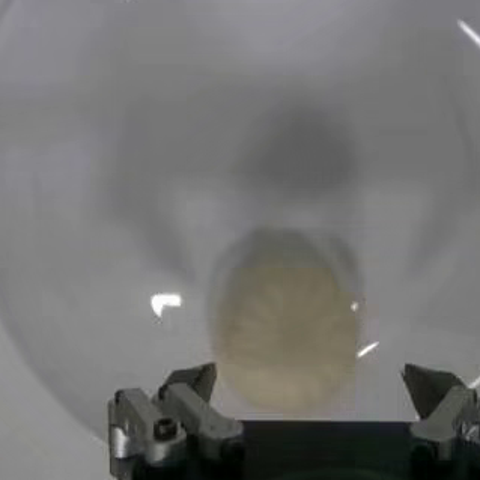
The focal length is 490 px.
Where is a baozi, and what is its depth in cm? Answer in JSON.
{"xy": [286, 318], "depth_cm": 27.5}
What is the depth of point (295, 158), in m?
0.26
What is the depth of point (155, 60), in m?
0.24
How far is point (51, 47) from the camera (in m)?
0.24
